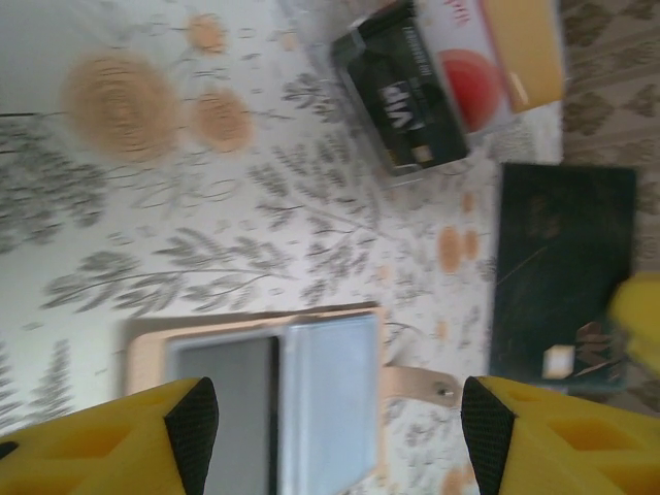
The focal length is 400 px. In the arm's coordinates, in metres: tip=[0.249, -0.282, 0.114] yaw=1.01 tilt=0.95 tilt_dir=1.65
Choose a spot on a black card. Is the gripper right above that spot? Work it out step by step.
Black card: pixel (407, 98)
Spot straight below the gripper: (167, 348)
Gap right in the image ≈ 0.118 m
Gap up in the image ≈ 0.124 m
Image right, in the arm's axes = (cos(yaw), sin(yaw)) = (cos(1.01), sin(1.01)) = (0.532, 0.847)
Image up, in the arm's axes = (-sin(yaw), cos(yaw)) = (-0.847, 0.532)
Move = gap right * image right + gap up * image up = 0.118 * (0.532, 0.847) + 0.124 * (-0.847, 0.532) = (-0.042, 0.166) m
Goal = tip + move = (0.249, -0.282) + (-0.042, 0.166) = (0.207, -0.116) m
Distance to move = sqrt((-0.042)^2 + 0.166^2) = 0.171 m
Lined up (within 0.02 m)? 0.171 >= 0.02, so no
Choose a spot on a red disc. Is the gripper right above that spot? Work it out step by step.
Red disc: pixel (469, 72)
Spot straight below the gripper: (167, 348)
Gap right in the image ≈ 0.139 m
Gap up in the image ≈ 0.137 m
Image right, in the arm's axes = (cos(yaw), sin(yaw)) = (cos(1.01), sin(1.01)) = (0.532, 0.847)
Image up, in the arm's axes = (-sin(yaw), cos(yaw)) = (-0.847, 0.532)
Move = gap right * image right + gap up * image up = 0.139 * (0.532, 0.847) + 0.137 * (-0.847, 0.532) = (-0.042, 0.191) m
Goal = tip + move = (0.249, -0.282) + (-0.042, 0.191) = (0.207, -0.091) m
Distance to move = sqrt((-0.042)^2 + 0.191^2) = 0.196 m
Lined up (within 0.02 m)? 0.196 >= 0.02, so no
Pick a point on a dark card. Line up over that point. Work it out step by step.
Dark card: pixel (557, 259)
Spot straight below the gripper: (167, 348)
Gap right in the image ≈ 0.095 m
Gap up in the image ≈ 0.031 m
Image right, in the arm's axes = (cos(yaw), sin(yaw)) = (cos(1.01), sin(1.01)) = (0.532, 0.847)
Image up, in the arm's axes = (-sin(yaw), cos(yaw)) = (-0.847, 0.532)
Move = gap right * image right + gap up * image up = 0.095 * (0.532, 0.847) + 0.031 * (-0.847, 0.532) = (0.024, 0.097) m
Goal = tip + move = (0.249, -0.282) + (0.024, 0.097) = (0.273, -0.185) m
Distance to move = sqrt(0.024^2 + 0.097^2) = 0.100 m
Lined up to begin with (within 0.02 m)? 0.100 >= 0.02, so no
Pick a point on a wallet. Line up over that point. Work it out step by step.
Wallet: pixel (321, 392)
Spot straight below the gripper: (167, 348)
Gap right in the image ≈ 0.084 m
Gap up in the image ≈ -0.036 m
Image right, in the arm's axes = (cos(yaw), sin(yaw)) = (cos(1.01), sin(1.01)) = (0.532, 0.847)
Image up, in the arm's axes = (-sin(yaw), cos(yaw)) = (-0.847, 0.532)
Move = gap right * image right + gap up * image up = 0.084 * (0.532, 0.847) + (-0.036) * (-0.847, 0.532) = (0.075, 0.052) m
Goal = tip + move = (0.249, -0.282) + (0.075, 0.052) = (0.324, -0.230) m
Distance to move = sqrt(0.075^2 + 0.052^2) = 0.091 m
Lined up to begin with (within 0.02 m)? 0.091 >= 0.02, so no
